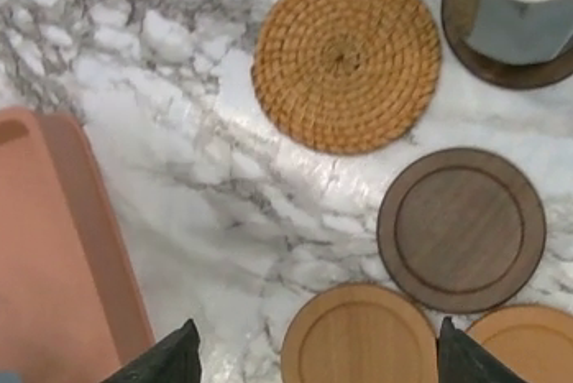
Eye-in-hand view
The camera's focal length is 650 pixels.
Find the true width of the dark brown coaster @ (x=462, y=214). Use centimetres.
8.8 cm
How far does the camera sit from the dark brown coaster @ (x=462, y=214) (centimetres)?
34.8 cm
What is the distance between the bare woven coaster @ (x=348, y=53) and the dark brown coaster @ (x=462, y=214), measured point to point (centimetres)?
11.1 cm
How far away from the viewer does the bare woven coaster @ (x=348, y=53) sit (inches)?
14.3 in
